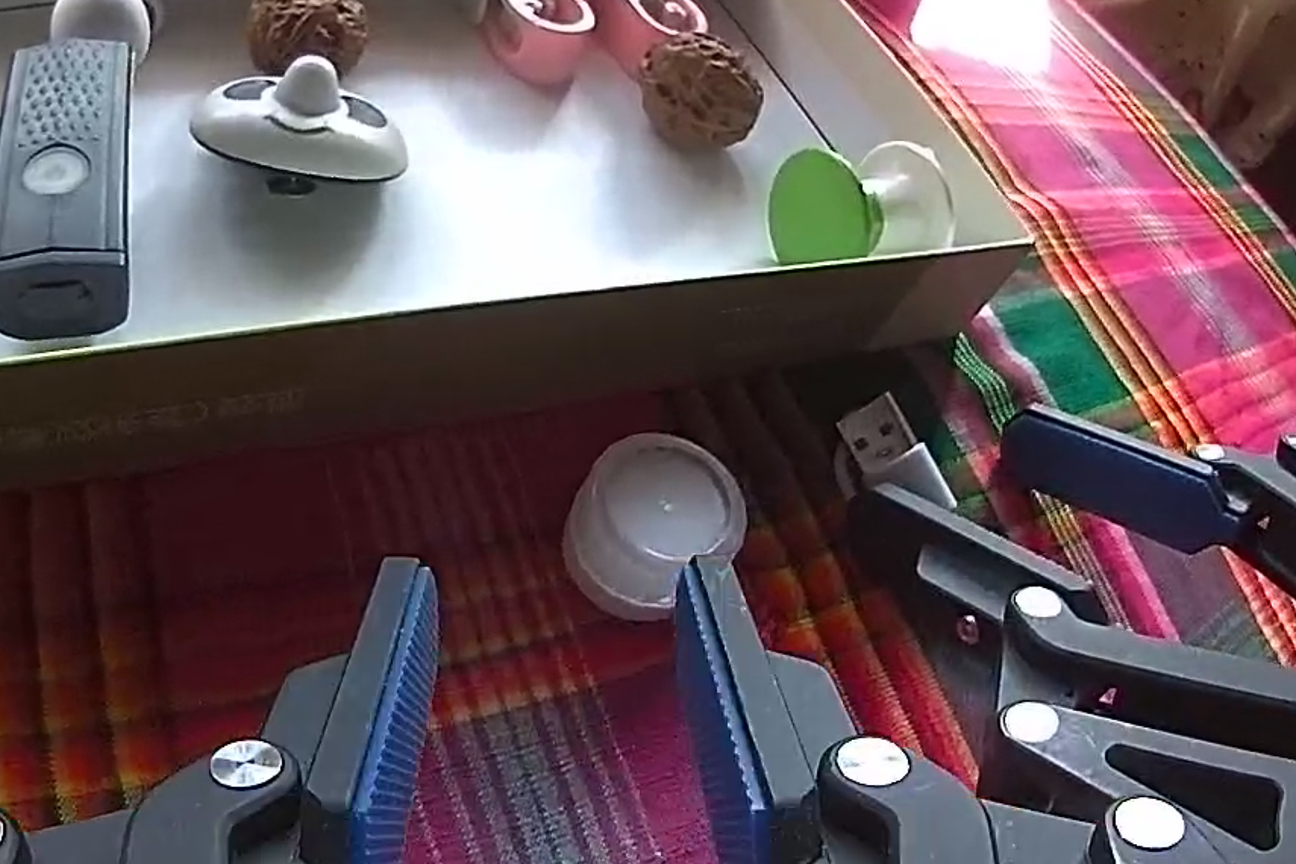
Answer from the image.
**Depth of the walnut seen at column 699, row 85 from the viewer?**
The walnut seen at column 699, row 85 sits about 213 millimeters away.

**Do you know how wide the walnut seen at column 699, row 85 is?**
My estimate is 29 millimeters.

